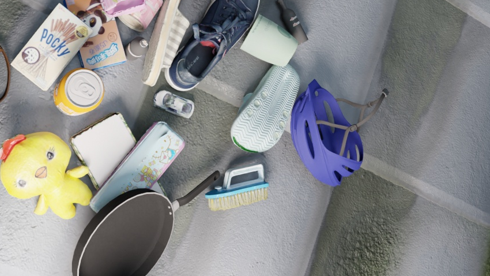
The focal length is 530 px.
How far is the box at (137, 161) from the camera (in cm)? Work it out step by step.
Edge pixels: (167, 124), (95, 212)
True size across the line of sight ≈ 21.6 cm
Size in pixels = √((167 - 95)² + (212 - 124)²) = 114 px
Depth = focal length × true size / size in pixels = 530 × 21.6 / 114 = 100.4 cm
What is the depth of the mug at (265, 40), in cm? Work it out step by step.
Edge pixels: (249, 30), (293, 55)
True size across the line of sight ≈ 11.0 cm
Size in pixels = √((293 - 249)² + (55 - 30)²) = 51 px
Depth = focal length × true size / size in pixels = 530 × 11.0 / 51 = 114.3 cm
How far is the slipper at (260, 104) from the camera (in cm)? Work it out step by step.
Edge pixels: (287, 65), (250, 152)
True size across the line of sight ≈ 20.4 cm
Size in pixels = √((287 - 250)² + (152 - 65)²) = 95 px
Depth = focal length × true size / size in pixels = 530 × 20.4 / 95 = 113.8 cm
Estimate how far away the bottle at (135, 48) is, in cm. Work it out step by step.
Edge pixels: (136, 36), (136, 59)
True size across the line of sight ≈ 4.3 cm
Size in pixels = 59 - 36 = 23 px
Depth = focal length × true size / size in pixels = 530 × 4.3 / 23 = 99.1 cm
